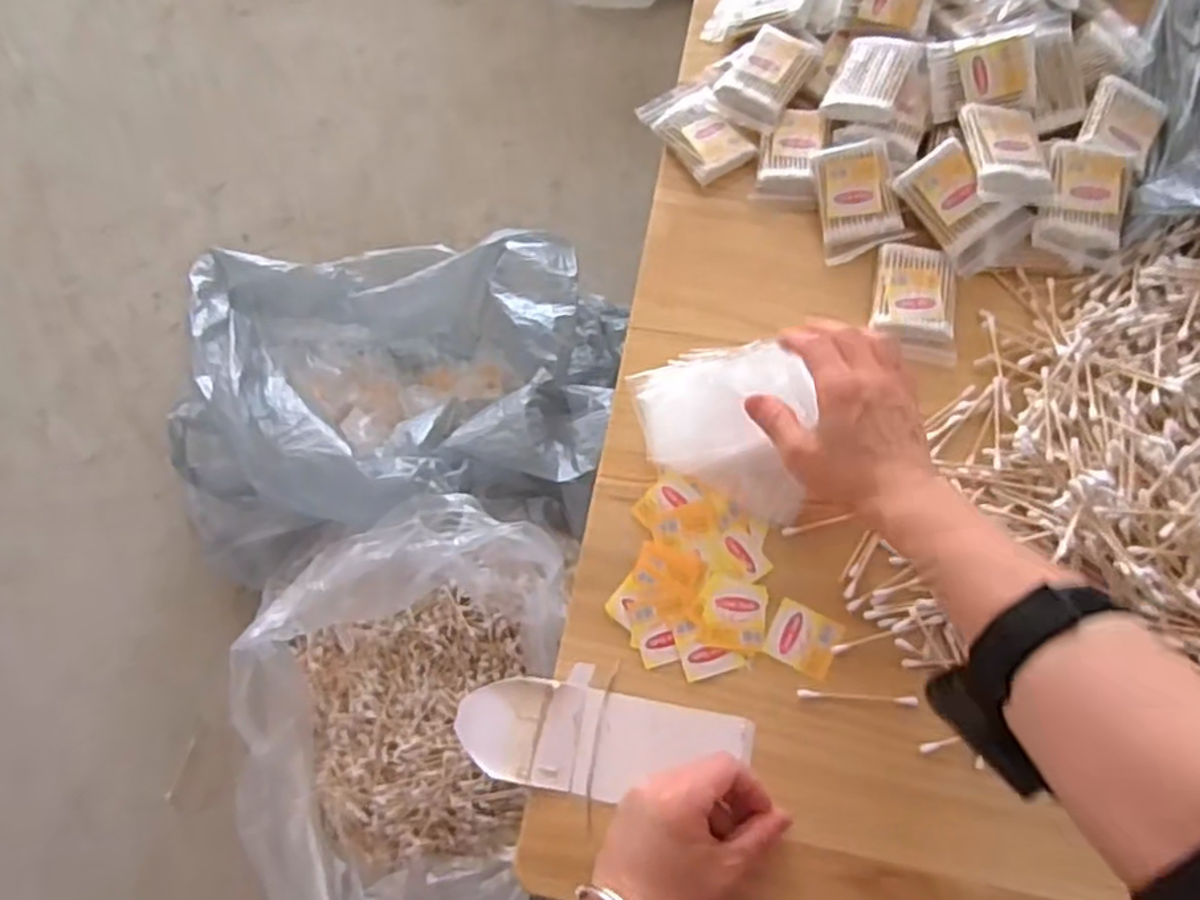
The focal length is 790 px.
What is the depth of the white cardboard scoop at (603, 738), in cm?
47.9
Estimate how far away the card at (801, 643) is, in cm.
49.0
